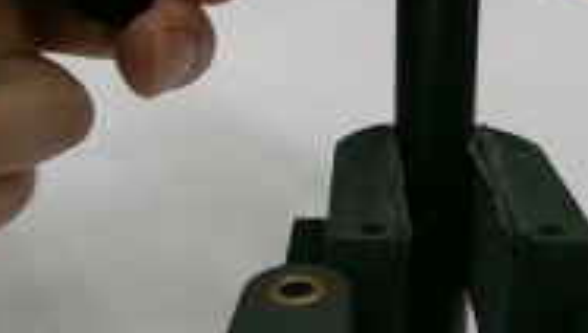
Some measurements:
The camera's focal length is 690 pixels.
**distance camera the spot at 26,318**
23.7 centimeters.

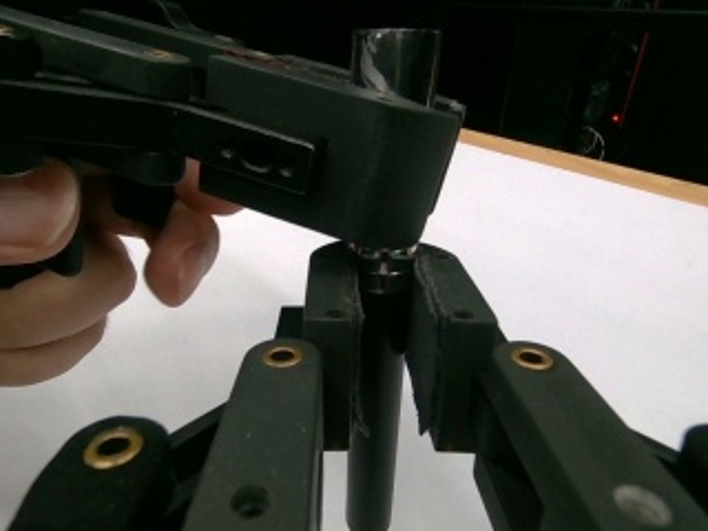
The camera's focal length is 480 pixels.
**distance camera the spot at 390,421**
9.6 centimeters.

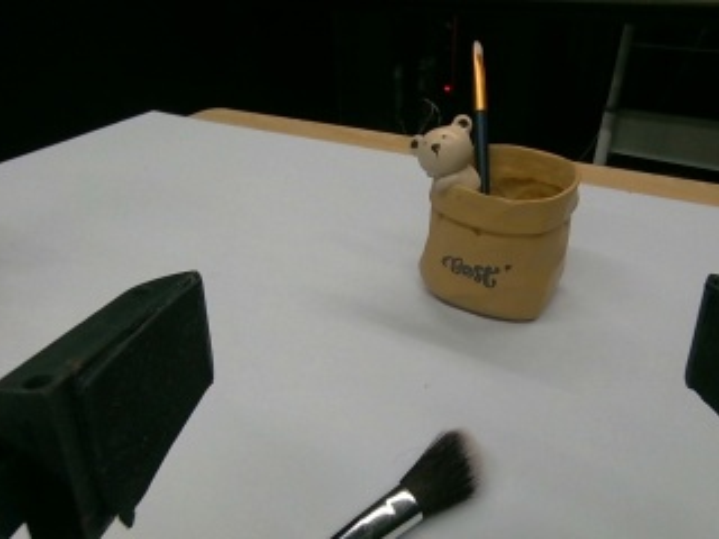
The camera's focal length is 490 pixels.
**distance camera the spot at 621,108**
148.2 centimeters.

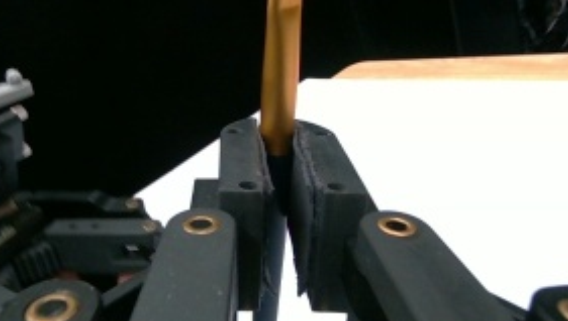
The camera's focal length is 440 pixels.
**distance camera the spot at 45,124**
99.5 centimeters.

